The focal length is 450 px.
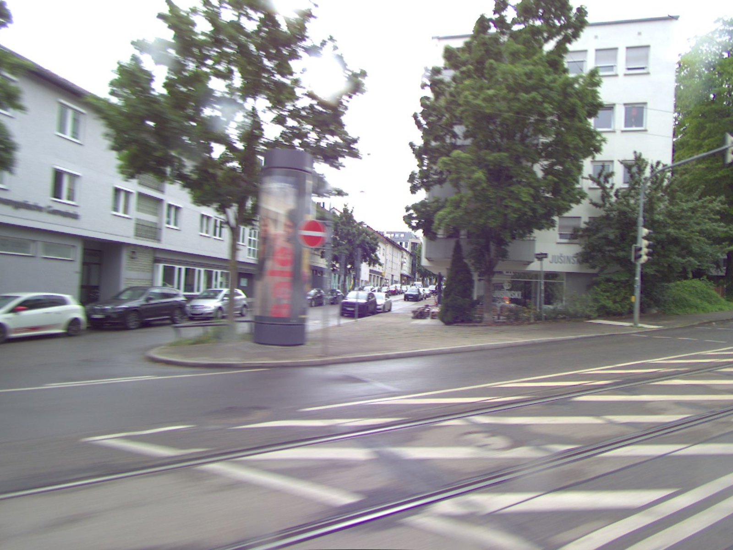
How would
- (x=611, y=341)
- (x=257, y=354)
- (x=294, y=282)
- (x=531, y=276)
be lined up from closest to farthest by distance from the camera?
(x=257, y=354)
(x=294, y=282)
(x=611, y=341)
(x=531, y=276)

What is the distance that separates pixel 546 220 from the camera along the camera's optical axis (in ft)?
65.1

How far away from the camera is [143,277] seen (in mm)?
25851

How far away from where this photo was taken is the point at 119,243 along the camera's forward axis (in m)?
23.9

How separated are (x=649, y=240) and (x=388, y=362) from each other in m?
15.9

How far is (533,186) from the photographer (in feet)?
52.8

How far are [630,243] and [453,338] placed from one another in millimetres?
12113

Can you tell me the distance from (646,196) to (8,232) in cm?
2660

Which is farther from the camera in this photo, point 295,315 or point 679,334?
point 679,334

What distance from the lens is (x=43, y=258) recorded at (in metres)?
19.5

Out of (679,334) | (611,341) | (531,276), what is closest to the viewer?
(611,341)

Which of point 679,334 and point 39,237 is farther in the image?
point 39,237

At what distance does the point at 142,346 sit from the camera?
41.6 feet

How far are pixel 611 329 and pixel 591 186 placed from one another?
972cm

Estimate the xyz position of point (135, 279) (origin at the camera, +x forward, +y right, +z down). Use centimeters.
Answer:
(2523, -1297, 26)

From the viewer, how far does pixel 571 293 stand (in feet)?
63.8

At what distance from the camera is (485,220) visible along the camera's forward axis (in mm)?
16090

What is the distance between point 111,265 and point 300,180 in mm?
17409

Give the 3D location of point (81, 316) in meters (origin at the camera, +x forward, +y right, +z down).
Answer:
(15.75, -10.02, 1.40)

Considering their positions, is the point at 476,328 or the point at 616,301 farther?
the point at 616,301

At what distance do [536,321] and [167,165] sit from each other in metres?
15.1

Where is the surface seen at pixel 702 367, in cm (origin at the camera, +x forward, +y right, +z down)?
(869, 644, 170)

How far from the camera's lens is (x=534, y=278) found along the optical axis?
2409cm
